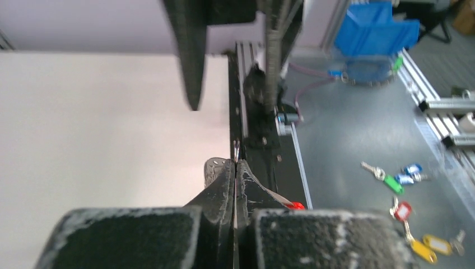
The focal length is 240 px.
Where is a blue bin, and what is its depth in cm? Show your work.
Pixel: (371, 35)
Opposite edges: (340, 29), (418, 28)
Apparent size = √((418 - 340)² + (29 - 28)²) = 78 px
Real size ≈ 23.3 cm
Depth = focal length × real size / apparent size = 240 × 23.3 / 78 = 71.7 cm
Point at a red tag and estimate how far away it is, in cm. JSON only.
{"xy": [404, 209], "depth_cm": 48.7}
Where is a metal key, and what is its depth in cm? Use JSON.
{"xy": [378, 172], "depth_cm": 53.8}
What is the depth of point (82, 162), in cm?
51.9
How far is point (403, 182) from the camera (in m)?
0.525
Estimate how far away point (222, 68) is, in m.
0.732
